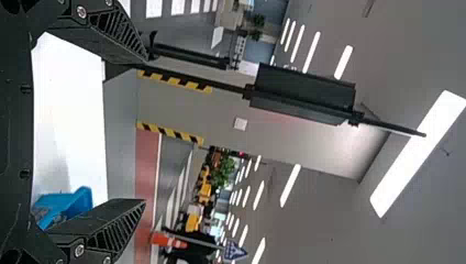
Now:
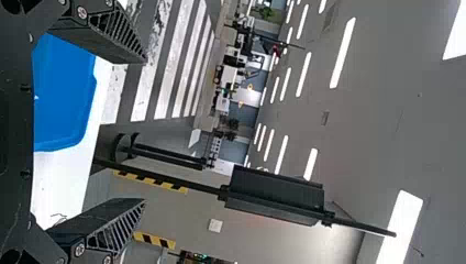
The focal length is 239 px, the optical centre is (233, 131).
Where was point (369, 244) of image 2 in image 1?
[393, 144]
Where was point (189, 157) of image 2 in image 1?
[212, 57]
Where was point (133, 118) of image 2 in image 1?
[148, 13]
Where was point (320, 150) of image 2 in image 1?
[355, 47]
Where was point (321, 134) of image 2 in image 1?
[361, 29]
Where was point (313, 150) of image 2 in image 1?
[348, 47]
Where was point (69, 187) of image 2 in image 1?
[83, 79]
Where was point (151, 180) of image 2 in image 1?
[175, 81]
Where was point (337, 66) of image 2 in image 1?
out of view
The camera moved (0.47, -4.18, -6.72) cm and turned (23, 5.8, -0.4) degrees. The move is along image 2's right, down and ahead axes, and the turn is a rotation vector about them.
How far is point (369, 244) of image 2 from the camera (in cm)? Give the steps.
In image 1: (393, 144)
Lens distortion: small
Without the rotation = (393, 144) rotated by (-23, -5.8, 0.4) degrees = (374, 245)
Disparity in x = 374 - 369 = 5 px, too small to triangulate
Estimated depth ≈ 232.6 cm
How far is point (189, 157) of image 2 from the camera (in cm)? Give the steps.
In image 1: (212, 57)
Lens distortion: small
Without the rotation = (212, 57) rotated by (-23, -5.8, 0.4) degrees = (189, 155)
Disparity in y = 155 - 157 = -2 px, too small to triangulate
Estimated depth ≈ 261.6 cm
